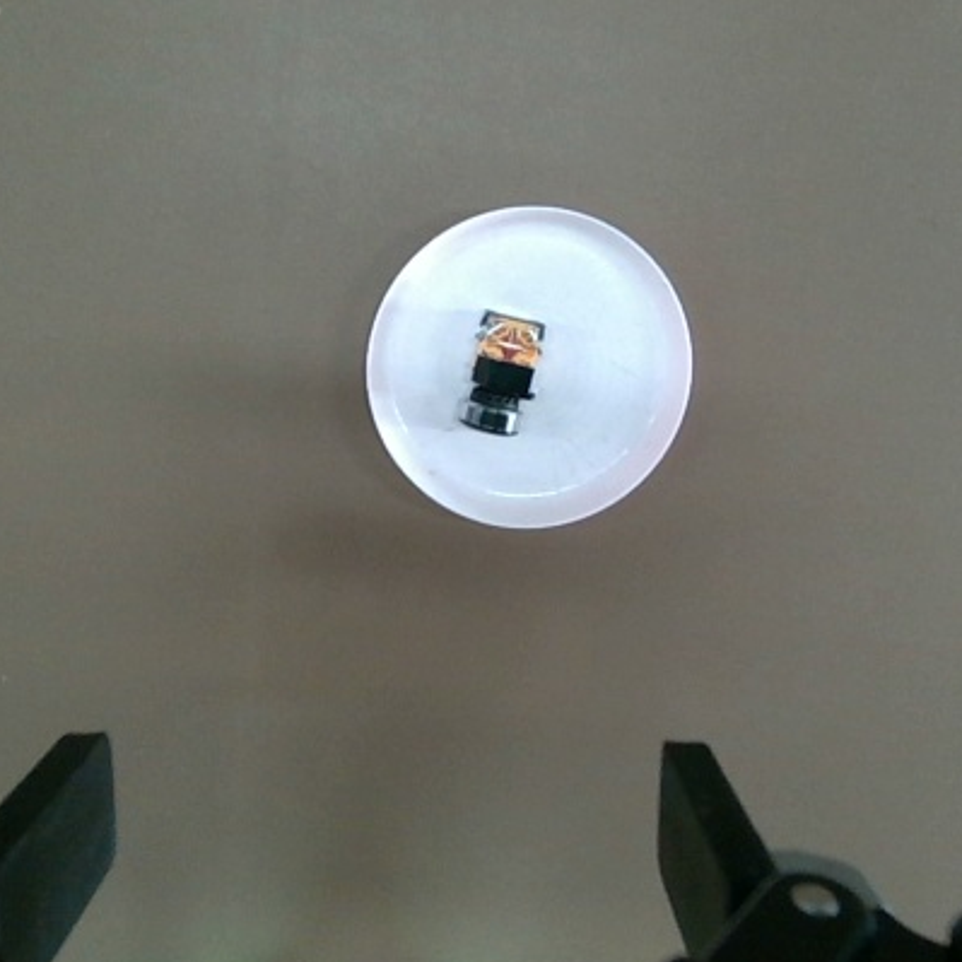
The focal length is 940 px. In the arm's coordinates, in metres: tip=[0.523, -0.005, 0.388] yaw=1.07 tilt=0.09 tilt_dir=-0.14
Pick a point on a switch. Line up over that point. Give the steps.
Switch: pixel (505, 372)
Where the gripper would land: (410, 396)
Offset right in the image ≈ 0.053 m
Offset up in the image ≈ 0.016 m
Image right, in the arm's axes = (cos(yaw), sin(yaw)) = (cos(1.07), sin(1.07)) = (0.480, 0.877)
Image up, in the arm's axes = (-sin(yaw), cos(yaw)) = (-0.877, 0.480)
Move = offset right · image right + offset up · image up = 0.053 · (0.480, 0.877) + 0.016 · (-0.877, 0.480) = (0.011, 0.054) m
Target = tip + move = (0.523, -0.005) + (0.011, 0.054) = (0.534, 0.049) m
Distance to move = √(0.011² + 0.054²) = 0.055 m
Lined up before moving (within 0.02 m)? 0.055 ≥ 0.02, so no
